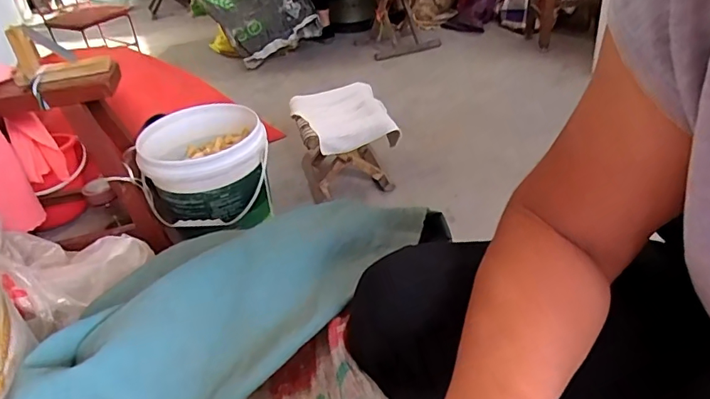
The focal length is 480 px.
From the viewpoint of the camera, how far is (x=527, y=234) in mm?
331

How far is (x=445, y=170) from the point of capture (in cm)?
130.4

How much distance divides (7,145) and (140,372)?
0.666 meters

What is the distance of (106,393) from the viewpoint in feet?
1.362

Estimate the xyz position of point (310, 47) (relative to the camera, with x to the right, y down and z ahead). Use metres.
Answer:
(-0.192, -0.652, 2.064)

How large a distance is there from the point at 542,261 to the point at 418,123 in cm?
126.5

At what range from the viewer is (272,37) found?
6.255 ft

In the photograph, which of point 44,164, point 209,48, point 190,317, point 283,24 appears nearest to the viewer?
point 190,317

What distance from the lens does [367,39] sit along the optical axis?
2.167 m

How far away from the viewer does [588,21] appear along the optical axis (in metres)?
1.954

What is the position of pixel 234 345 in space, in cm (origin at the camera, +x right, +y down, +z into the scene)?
(-11.8, 14.3, 47.1)

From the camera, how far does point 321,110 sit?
4.004 ft

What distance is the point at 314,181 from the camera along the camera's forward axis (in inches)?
49.87

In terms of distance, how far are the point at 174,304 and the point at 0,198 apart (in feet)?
2.151

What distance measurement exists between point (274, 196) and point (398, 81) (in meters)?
0.801

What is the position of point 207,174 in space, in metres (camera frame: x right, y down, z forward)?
(-0.288, -0.049, 0.939)

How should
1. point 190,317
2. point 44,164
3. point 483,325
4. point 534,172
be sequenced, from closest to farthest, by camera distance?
point 483,325, point 534,172, point 190,317, point 44,164

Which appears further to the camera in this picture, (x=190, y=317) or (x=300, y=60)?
(x=300, y=60)

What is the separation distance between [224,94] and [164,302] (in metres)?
1.351

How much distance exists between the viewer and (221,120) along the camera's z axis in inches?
44.85

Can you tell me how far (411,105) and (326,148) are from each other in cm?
64.1

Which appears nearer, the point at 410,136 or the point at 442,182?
the point at 442,182
